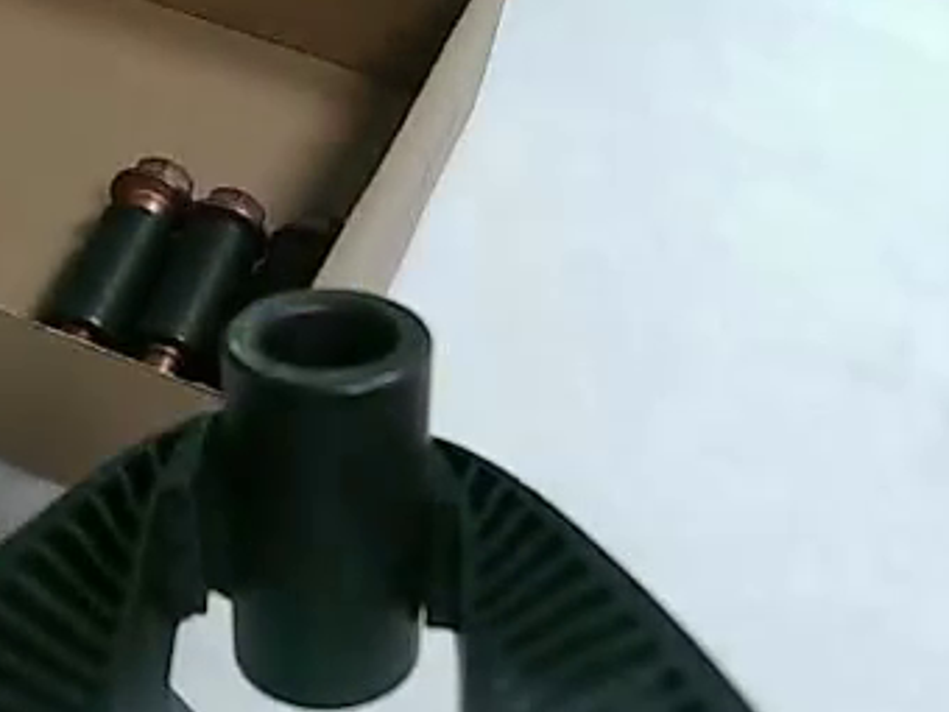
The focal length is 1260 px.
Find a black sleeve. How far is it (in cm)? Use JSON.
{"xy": [327, 445], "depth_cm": 11.5}
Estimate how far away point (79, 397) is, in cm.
23.6
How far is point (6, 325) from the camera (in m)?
0.229
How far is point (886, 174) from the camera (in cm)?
34.4
